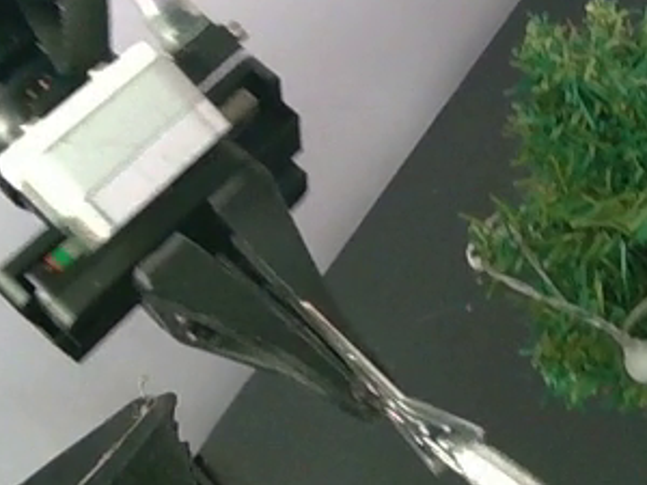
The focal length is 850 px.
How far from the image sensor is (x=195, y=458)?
83.7 centimetres

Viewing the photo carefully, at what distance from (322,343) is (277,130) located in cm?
7.3

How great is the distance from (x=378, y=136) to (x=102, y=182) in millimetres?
774

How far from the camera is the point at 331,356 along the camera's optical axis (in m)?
0.249

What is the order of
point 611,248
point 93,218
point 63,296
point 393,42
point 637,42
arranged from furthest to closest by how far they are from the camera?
point 393,42 > point 611,248 > point 637,42 > point 63,296 > point 93,218

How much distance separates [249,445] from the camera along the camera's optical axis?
78.9 centimetres

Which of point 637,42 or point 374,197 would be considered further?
point 374,197

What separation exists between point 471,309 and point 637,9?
0.339 m

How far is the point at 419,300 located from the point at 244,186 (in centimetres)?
51.0

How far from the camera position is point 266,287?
0.817 ft

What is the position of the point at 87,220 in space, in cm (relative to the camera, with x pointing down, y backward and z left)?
(-0.5, -18.3, 4.9)

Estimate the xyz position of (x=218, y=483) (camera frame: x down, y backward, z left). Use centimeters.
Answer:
(21.1, -78.8, 9.0)

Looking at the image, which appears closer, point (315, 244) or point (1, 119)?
point (1, 119)

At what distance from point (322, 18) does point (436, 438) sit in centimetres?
71.1

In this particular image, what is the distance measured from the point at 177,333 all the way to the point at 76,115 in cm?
10.4

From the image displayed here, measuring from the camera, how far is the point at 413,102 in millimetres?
955

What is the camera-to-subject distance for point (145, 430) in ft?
0.280

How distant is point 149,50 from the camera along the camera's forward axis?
0.620 ft

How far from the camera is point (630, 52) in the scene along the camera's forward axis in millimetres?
307

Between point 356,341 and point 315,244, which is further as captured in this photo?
point 315,244

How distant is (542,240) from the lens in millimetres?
337

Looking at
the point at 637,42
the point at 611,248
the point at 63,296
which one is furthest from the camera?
the point at 611,248

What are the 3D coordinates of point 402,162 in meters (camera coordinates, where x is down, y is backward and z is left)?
(-0.092, -0.963, -0.091)
